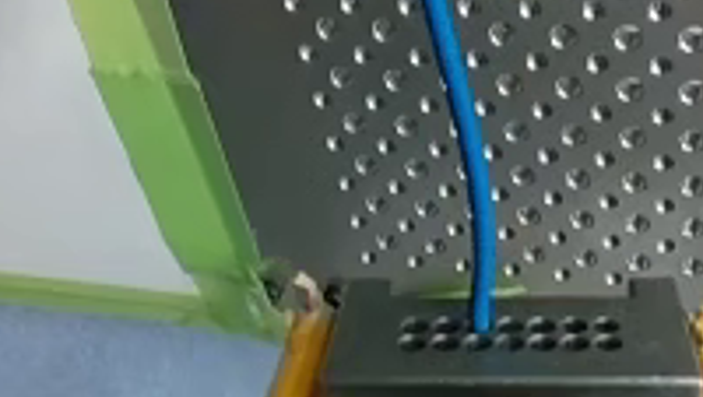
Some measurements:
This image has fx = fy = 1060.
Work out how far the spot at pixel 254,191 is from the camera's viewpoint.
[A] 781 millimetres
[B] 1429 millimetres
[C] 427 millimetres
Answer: [C]
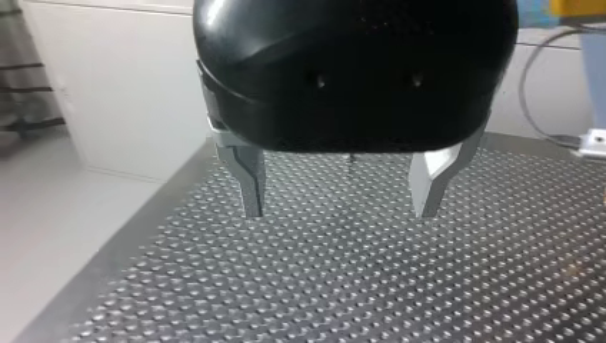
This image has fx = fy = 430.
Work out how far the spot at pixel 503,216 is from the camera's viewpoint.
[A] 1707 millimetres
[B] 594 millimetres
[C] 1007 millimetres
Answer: [B]
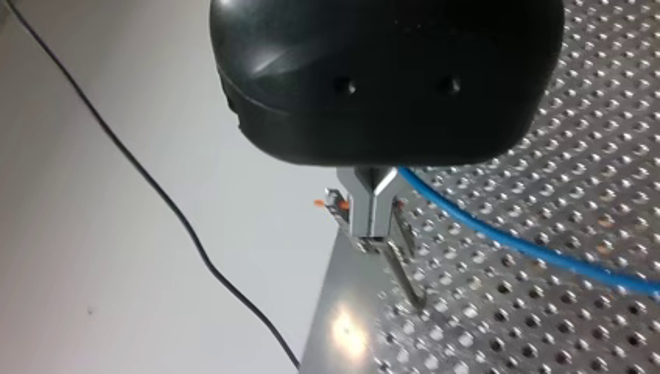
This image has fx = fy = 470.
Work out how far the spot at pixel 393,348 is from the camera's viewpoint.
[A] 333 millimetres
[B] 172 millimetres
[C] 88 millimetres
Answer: [A]
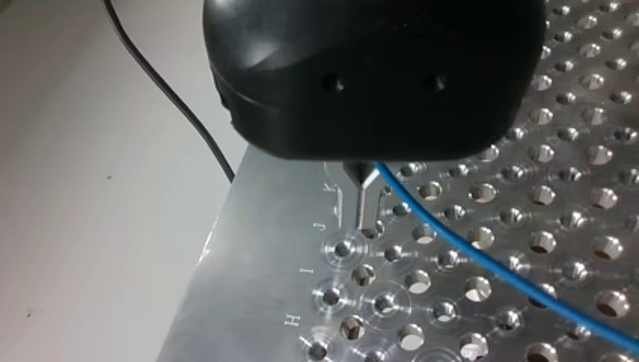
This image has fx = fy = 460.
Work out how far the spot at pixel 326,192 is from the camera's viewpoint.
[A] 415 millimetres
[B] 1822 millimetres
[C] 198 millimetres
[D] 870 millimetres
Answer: [C]
